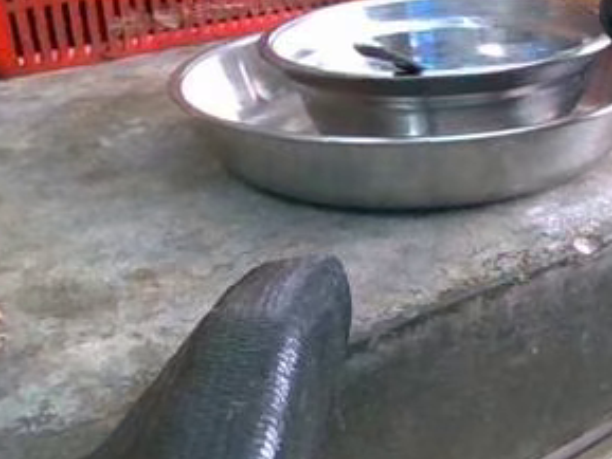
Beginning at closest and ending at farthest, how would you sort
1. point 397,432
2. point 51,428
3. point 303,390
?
point 303,390, point 51,428, point 397,432

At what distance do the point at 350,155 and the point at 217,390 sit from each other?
19.3cm

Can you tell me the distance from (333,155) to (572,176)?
3.47 inches

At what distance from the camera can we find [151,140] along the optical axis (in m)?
0.37

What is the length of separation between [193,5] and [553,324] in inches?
13.57

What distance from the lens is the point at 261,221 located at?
28.6cm

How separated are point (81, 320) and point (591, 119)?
6.37 inches

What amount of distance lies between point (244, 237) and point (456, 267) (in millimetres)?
70

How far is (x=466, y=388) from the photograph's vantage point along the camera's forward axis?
0.795 feet

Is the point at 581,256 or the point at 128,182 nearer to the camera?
the point at 581,256

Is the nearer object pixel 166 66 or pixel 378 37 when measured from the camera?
pixel 378 37

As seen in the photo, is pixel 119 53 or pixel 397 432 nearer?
pixel 397 432

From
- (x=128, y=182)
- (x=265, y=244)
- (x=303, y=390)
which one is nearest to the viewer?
(x=303, y=390)

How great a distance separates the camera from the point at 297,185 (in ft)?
0.93

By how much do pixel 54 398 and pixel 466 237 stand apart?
0.405 ft

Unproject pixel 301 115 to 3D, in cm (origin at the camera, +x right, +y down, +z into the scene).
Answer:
(-0.1, -4.6, 34.4)

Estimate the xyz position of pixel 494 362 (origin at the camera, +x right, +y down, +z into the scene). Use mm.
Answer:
(55, 39, 245)

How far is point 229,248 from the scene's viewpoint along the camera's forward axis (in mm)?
270

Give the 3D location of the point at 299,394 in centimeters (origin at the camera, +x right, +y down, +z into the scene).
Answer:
(0.0, 1.4, 7.3)

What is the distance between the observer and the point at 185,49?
0.53 m

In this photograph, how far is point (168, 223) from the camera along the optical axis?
0.959ft

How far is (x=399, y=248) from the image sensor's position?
258 mm

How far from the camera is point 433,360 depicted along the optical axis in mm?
231
